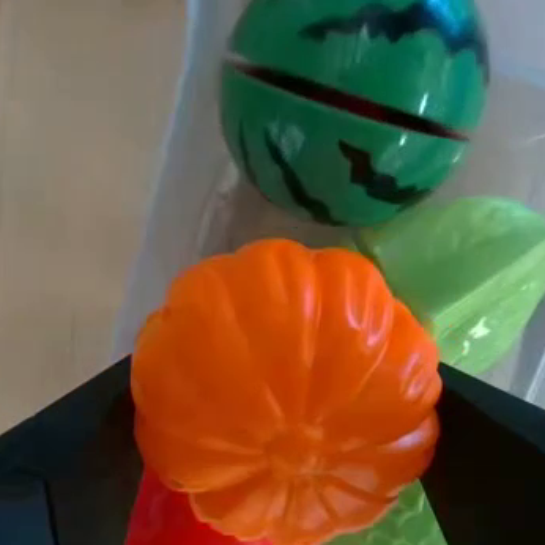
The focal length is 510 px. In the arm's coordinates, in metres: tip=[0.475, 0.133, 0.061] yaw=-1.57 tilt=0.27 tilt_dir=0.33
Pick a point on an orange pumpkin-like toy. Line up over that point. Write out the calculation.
Orange pumpkin-like toy: pixel (281, 386)
Where the gripper would land: (280, 374)
Gap right in the image: about 0.000 m
Gap up in the image: about 0.007 m (measured parallel to the ground, though from here the point appears below the landing spot)
Image right, in the arm's axes = (cos(yaw), sin(yaw)) = (cos(-1.57), sin(-1.57)) = (0.001, -1.000)
Image up, in the arm's axes = (-sin(yaw), cos(yaw)) = (1.000, 0.001)
Move = gap right * image right + gap up * image up = 0.000 * (0.001, -1.000) + 0.007 * (1.000, 0.001) = (0.007, 0.000) m
Goal = tip + move = (0.475, 0.133) + (0.007, 0.000) = (0.482, 0.133) m
Length of the move = sqrt(0.007^2 + 0.000^2) = 0.007 m
Lined up before moving (within 0.02 m)? 0.007 < 0.02, so yes
